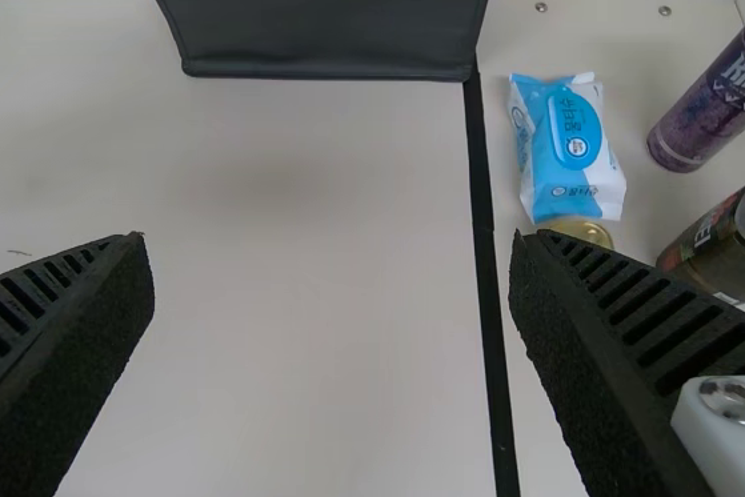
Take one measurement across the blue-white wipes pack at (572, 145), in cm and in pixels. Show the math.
True size: about 7.7 cm
Edge pixels: (517, 153), (607, 141)
Size in pixels = sqrt((607 - 517)^2 + (153 - 141)^2) = 91 px
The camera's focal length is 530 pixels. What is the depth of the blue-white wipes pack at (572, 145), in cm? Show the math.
Depth = focal length * true size / size in pixels = 530 * 7.7 / 91 = 44.8 cm
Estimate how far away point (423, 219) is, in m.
0.477
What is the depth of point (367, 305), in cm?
44.3
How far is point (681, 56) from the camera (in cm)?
56.5
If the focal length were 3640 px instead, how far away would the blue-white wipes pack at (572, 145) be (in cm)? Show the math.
Depth = focal length * true size / size in pixels = 3640 * 7.7 / 91 = 308.0 cm
